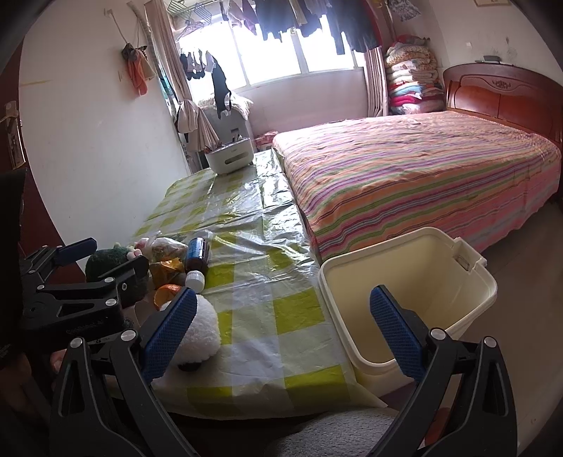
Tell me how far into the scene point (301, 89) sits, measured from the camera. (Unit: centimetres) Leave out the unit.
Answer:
243.2
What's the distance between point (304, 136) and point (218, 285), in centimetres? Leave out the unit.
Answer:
113.8
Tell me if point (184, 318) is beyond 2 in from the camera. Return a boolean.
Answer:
True
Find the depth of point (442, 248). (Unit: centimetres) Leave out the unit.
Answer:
27.1
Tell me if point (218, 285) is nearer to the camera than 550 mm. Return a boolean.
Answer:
True
